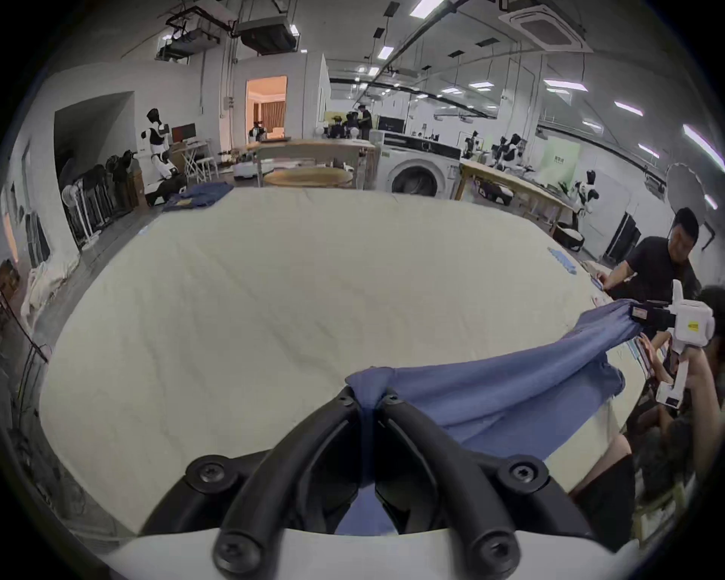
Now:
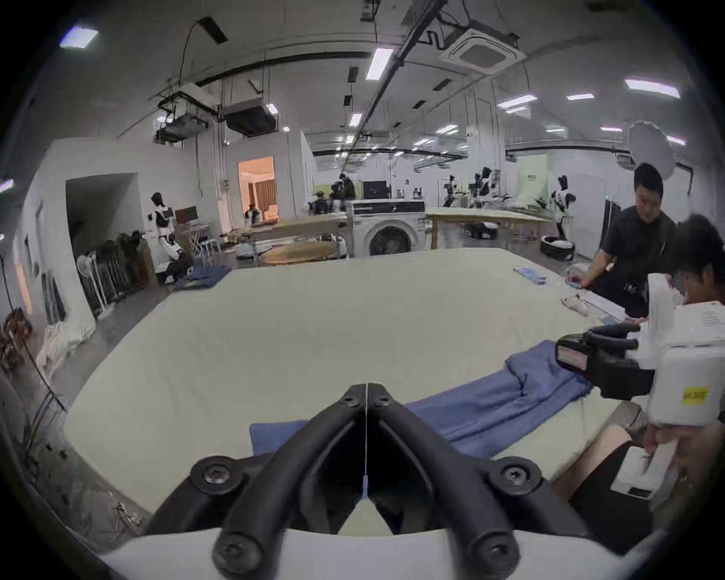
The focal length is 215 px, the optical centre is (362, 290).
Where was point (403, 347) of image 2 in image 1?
[470, 317]
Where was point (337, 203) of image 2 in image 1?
[354, 131]
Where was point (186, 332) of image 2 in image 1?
[173, 266]
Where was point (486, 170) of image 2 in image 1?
[516, 137]
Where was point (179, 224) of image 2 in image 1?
[175, 142]
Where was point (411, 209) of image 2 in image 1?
[445, 154]
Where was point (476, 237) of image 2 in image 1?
[489, 199]
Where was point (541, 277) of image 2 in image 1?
[572, 266]
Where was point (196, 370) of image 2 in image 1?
[188, 329]
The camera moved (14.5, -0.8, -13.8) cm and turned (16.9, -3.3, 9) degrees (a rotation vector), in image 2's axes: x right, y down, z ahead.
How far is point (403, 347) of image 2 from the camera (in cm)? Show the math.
In image 1: (470, 317)
Lens distortion: too large to triangulate
Estimated depth ≈ 47.2 cm
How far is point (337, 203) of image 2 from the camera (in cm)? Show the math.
In image 1: (354, 131)
Lens distortion: too large to triangulate
Estimated depth ≈ 284.6 cm
